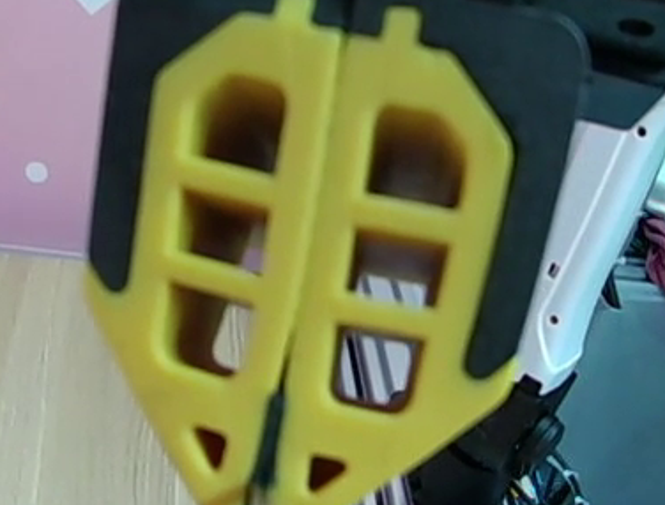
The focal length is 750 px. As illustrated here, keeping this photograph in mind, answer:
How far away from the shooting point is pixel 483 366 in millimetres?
79

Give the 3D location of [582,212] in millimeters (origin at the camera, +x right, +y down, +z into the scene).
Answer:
(127, -19, 359)

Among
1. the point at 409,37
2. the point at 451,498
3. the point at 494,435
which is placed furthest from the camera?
the point at 451,498

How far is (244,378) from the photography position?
8.2 cm

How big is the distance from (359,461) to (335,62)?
44mm

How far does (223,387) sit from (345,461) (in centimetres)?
1.6

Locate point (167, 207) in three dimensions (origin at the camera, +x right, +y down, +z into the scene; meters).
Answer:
(-0.018, -0.005, 0.079)

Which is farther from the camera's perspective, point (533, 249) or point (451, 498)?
point (451, 498)

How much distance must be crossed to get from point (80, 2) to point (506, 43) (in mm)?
587

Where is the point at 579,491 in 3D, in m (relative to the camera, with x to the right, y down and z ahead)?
(0.192, 0.183, 0.522)

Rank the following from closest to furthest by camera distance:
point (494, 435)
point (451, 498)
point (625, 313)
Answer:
point (494, 435) → point (451, 498) → point (625, 313)

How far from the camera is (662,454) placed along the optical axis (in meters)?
0.581

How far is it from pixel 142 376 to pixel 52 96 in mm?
606

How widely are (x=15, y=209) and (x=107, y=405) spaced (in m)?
0.278

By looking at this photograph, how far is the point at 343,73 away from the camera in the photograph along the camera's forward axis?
0.075 m

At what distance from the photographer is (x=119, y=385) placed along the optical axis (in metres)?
0.526

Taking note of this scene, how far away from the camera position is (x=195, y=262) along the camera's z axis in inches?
3.18

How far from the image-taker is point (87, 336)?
1.831ft

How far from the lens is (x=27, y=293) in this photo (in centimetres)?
58.3

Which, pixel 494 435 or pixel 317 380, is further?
pixel 494 435

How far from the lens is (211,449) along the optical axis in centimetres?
8.6

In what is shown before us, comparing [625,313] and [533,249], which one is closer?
[533,249]

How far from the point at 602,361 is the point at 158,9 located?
2.211 feet
